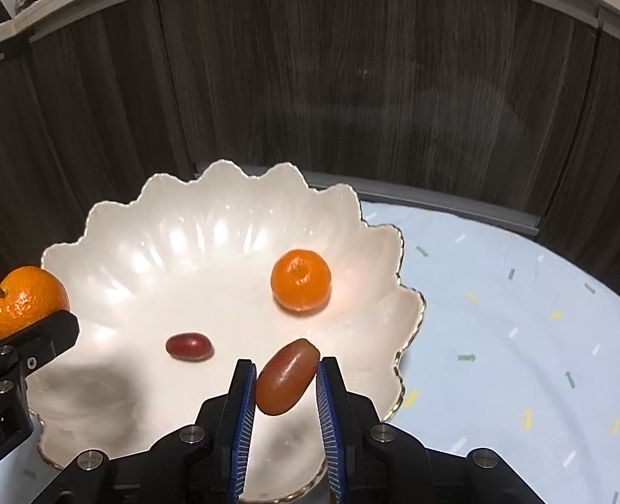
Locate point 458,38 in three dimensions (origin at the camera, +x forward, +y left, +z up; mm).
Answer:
(323, -180, 256)

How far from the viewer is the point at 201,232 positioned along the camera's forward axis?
0.994ft

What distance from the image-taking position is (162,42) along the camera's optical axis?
0.406m

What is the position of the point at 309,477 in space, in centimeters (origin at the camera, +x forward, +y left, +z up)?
(12.3, -0.1, -9.5)

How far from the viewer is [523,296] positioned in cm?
27.0

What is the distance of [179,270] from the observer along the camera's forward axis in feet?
0.952

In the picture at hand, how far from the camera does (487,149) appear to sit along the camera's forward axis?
1.338ft

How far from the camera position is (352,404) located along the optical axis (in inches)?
3.57

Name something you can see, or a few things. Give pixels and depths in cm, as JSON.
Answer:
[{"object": "reddish oblong fruit", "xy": [286, 384], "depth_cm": 10.8}, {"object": "dark red fruit", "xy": [188, 345], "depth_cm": 21.8}, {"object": "small mandarin", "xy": [299, 279], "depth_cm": 24.1}]

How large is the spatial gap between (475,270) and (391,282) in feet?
0.424

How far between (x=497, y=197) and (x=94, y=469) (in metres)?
0.530

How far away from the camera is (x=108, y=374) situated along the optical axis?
0.211 m

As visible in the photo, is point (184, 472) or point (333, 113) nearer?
point (184, 472)

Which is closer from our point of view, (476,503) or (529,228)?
(476,503)

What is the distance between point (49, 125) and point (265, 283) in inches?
26.33

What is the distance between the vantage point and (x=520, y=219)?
17.96 inches

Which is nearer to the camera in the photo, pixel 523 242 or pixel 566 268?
pixel 566 268

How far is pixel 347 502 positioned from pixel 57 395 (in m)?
0.207
